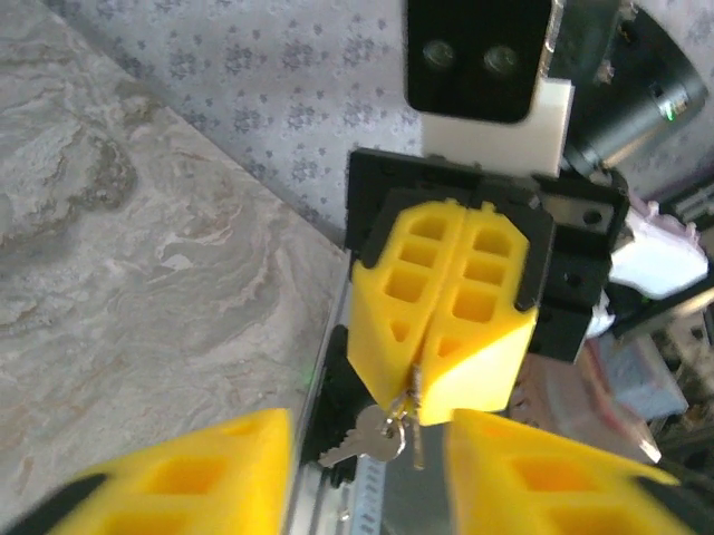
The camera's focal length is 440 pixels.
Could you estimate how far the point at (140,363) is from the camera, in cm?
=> 39.2 cm
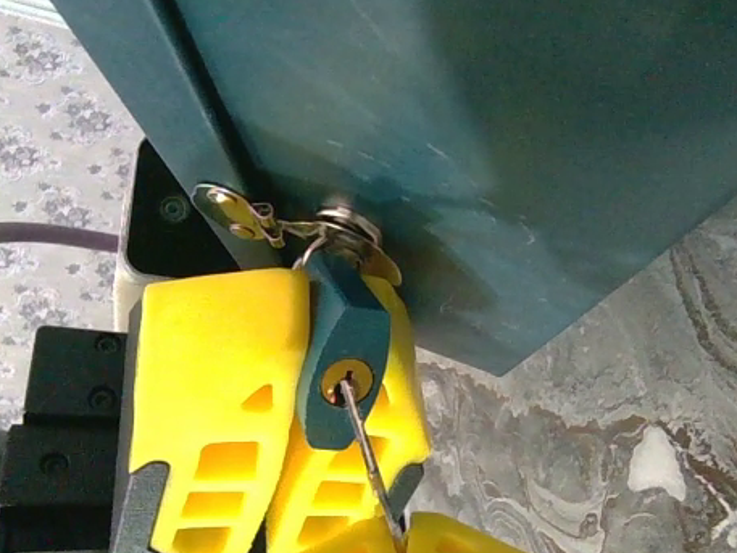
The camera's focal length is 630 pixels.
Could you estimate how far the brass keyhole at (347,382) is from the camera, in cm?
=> 9.5 cm
